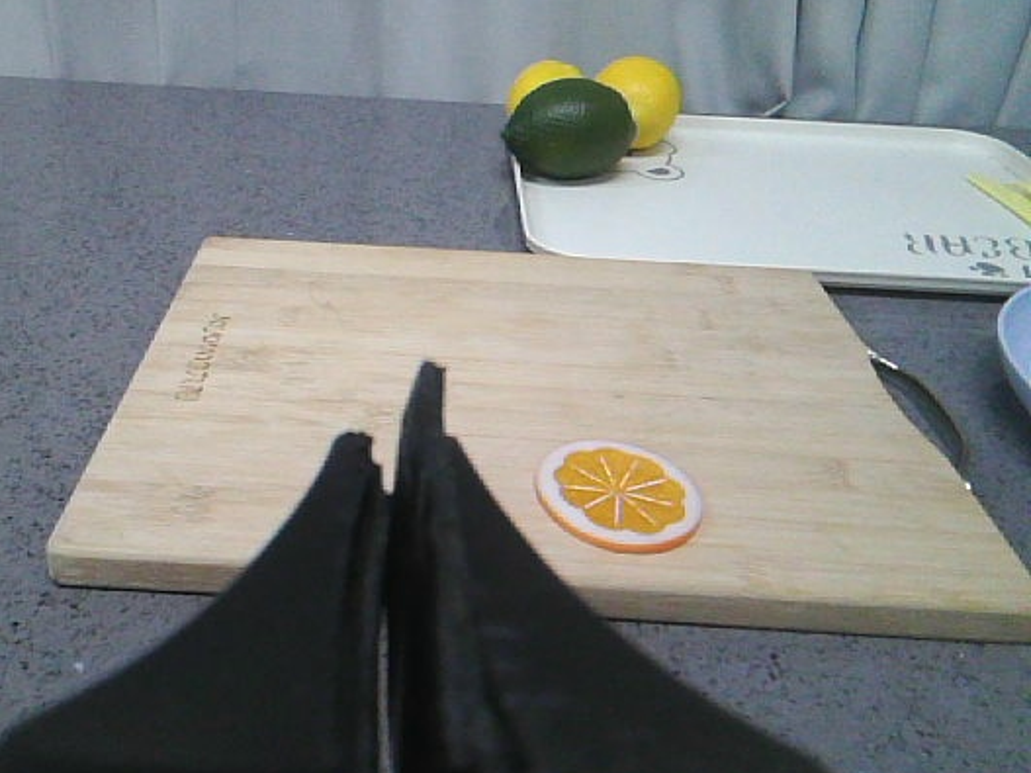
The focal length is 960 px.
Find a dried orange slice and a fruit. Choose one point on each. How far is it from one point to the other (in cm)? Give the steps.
Dried orange slice: pixel (621, 496), depth ≈ 34.4 cm
Fruit: pixel (650, 89), depth ≈ 68.2 cm
Difference in the image plane ≈ 23.5 cm
Depth difference = 68.2 - 34.4 = 33.8 cm
Distance = √(difference in the image plane² + depth difference²) = √(23.5² + 33.8²) = 41.2 cm
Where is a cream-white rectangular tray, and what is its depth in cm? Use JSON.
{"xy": [850, 202], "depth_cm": 64.4}
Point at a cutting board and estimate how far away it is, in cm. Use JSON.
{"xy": [842, 525], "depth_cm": 34.3}
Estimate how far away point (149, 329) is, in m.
0.468
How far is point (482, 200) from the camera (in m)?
0.630
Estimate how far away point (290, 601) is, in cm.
7.9
